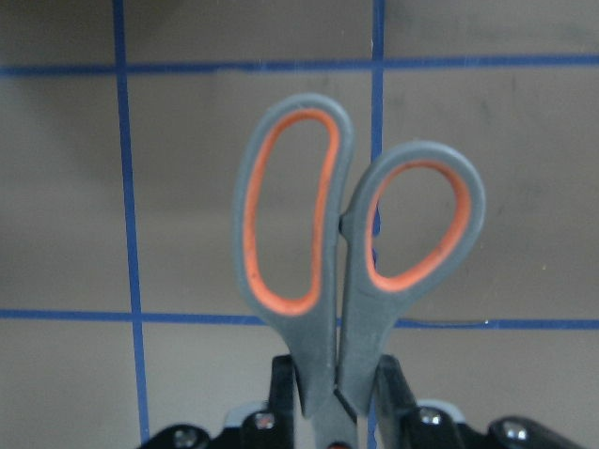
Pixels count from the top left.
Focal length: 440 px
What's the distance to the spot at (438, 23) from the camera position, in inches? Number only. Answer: 15.1
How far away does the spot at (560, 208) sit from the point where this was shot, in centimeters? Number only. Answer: 39.9
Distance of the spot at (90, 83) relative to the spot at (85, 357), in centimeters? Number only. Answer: 27.9
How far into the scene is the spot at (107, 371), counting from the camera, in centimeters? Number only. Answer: 45.8
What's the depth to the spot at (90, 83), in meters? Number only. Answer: 0.416
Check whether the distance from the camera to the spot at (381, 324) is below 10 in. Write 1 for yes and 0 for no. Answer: 1
